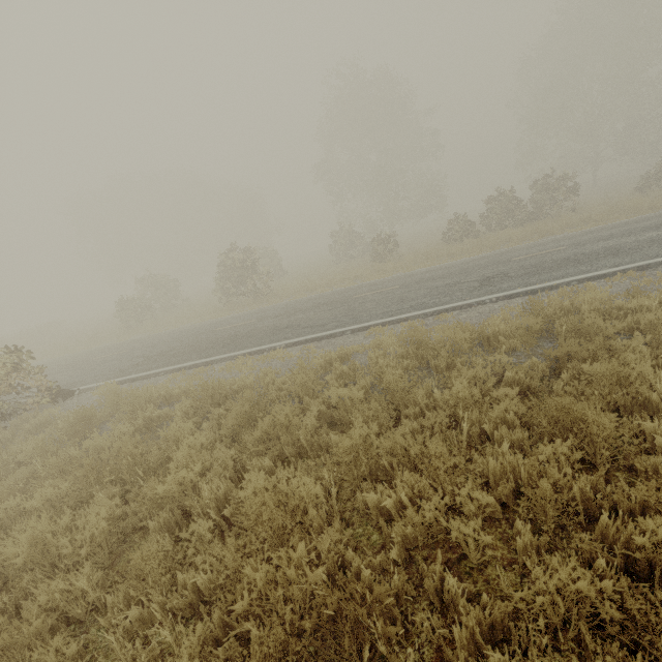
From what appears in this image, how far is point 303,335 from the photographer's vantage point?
32.0ft

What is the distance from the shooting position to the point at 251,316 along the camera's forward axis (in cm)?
1462

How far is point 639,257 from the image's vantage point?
862 cm

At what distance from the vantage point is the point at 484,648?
7.04ft

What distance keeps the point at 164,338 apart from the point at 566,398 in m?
14.9

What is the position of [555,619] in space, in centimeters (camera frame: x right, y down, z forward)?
(152, 195, 224)

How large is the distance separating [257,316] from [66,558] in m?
10.8

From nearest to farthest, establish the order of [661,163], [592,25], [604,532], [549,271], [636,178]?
[604,532] < [549,271] < [661,163] < [592,25] < [636,178]

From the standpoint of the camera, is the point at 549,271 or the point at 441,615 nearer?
the point at 441,615

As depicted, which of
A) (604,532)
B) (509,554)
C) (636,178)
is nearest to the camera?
(604,532)

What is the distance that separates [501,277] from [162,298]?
936 inches

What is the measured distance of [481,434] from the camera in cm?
429

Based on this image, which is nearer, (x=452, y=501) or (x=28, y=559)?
(x=452, y=501)

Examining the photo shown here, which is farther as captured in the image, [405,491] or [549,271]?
[549,271]

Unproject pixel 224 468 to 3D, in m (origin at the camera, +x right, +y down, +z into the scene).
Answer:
(-1.47, 1.90, 4.58)

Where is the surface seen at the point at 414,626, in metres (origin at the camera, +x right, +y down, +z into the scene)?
(0.63, 2.25, 2.52)

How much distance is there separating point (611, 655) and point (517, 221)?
22.4 metres

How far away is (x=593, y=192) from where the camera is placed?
31.2 meters

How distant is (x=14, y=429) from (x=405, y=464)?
1037 cm

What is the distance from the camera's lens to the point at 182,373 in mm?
9602

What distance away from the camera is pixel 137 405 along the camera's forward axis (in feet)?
22.9
